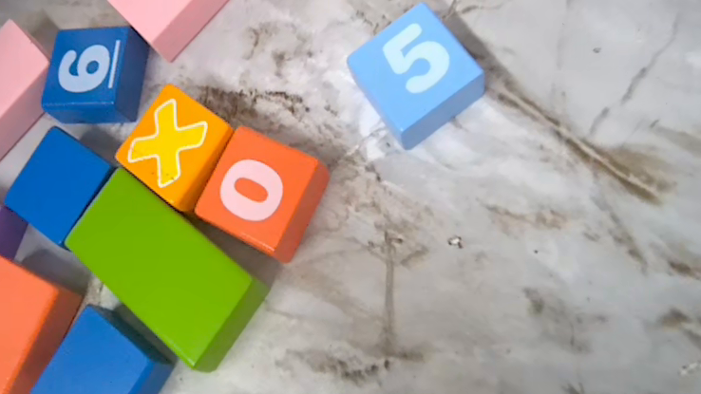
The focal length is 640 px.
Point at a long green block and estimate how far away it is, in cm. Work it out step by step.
Position in the image: (159, 265)
Opposite edges: (88, 208), (237, 335)
Size in pixels = √((237 − 88)² + (335 − 208)²) = 196 px
Actual size ≈ 6.1 cm
Depth = focal length × actual size / size in pixels = 640 × 6.1 / 196 = 19.9 cm
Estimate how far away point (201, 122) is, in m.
0.196
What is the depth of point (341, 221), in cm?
19.5
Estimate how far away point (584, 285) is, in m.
0.171
